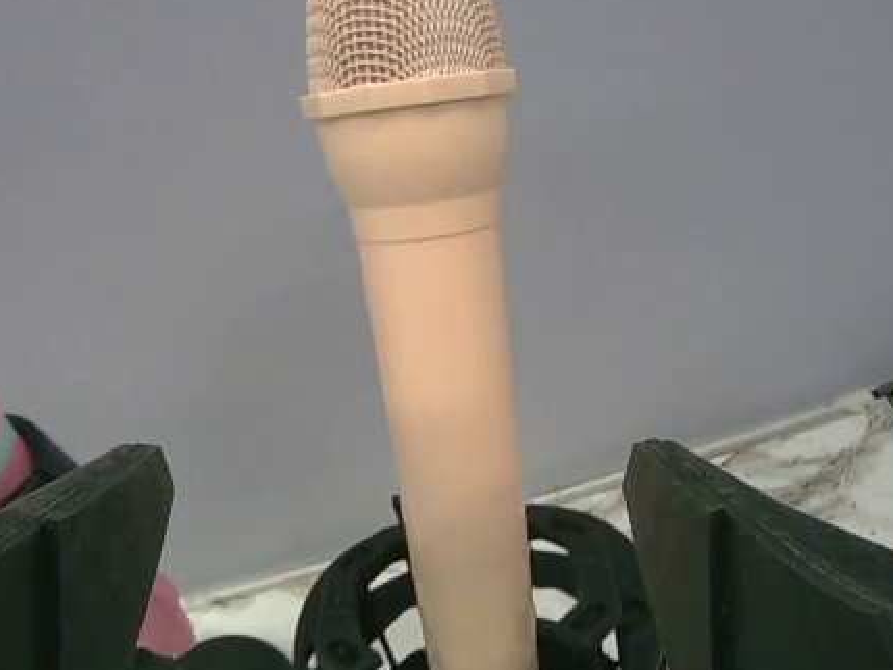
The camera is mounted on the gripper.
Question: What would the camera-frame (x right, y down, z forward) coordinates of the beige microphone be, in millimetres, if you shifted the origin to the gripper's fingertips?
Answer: (3, -76, 19)

